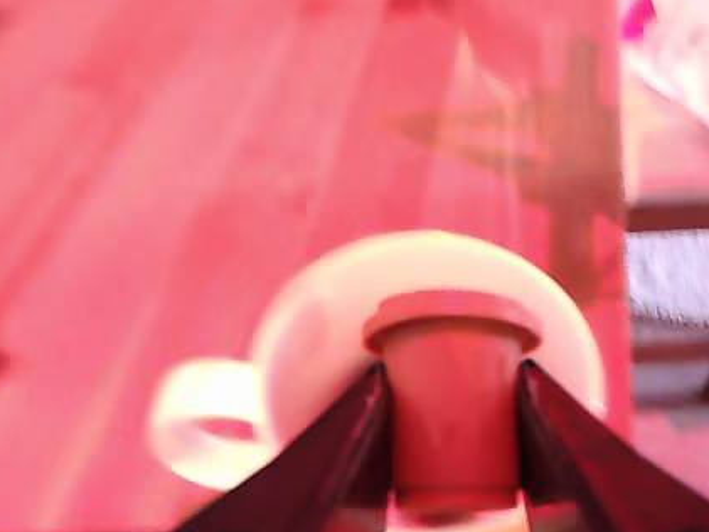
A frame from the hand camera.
Give me the range from the camera to the reddish-brown coffee capsule at (450, 399). Tell me briefly.

Roughly 11.0 centimeters from the viewpoint.

how far away is point (9, 125) from the camera in this shot
Tell me briefly.

Close to 35.8 centimeters.

Point (214, 218) vs point (693, 500): how much deeper into the scene is the first? Tell me briefly.

23.9 centimeters more distance.

Next: point (106, 386) or point (431, 44), which is closer to the camera? Tell me briefly.

Should be point (106, 386).

What's the as-the-crow-flies distance from point (347, 509) to the reddish-brown coffee capsule at (450, 399)? Tell me briefly.

Just about 2.5 centimeters.

For point (519, 391) and point (347, 509), whose distance to the camera is larger? Answer in a sentence.

The more distant is point (519, 391).

Straight-line distance, point (693, 500) to point (214, 218)? Tell me briefly.

Best guess: 26.0 centimeters.

